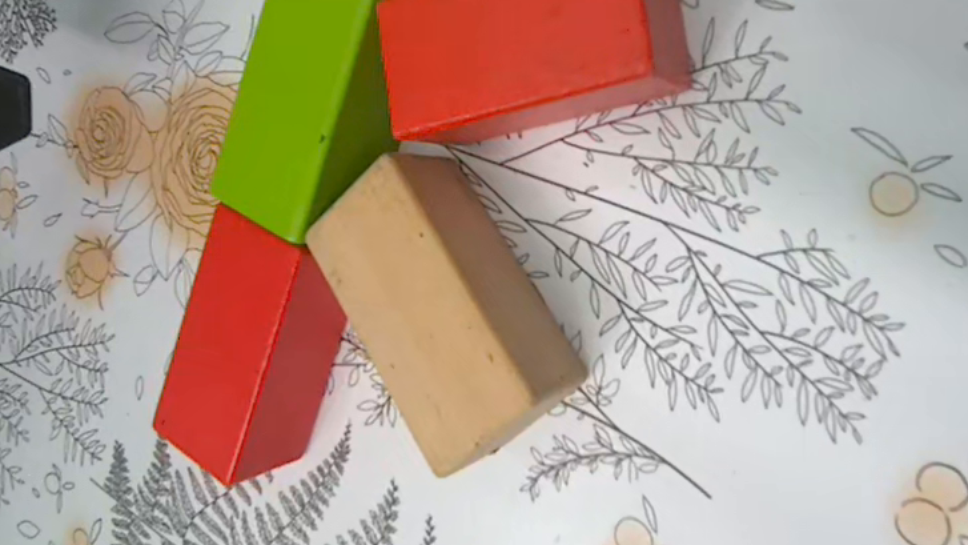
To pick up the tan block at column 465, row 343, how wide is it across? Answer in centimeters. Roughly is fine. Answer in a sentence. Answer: My estimate is 4 cm.
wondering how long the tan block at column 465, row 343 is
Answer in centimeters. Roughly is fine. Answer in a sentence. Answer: That's around 6 cm.
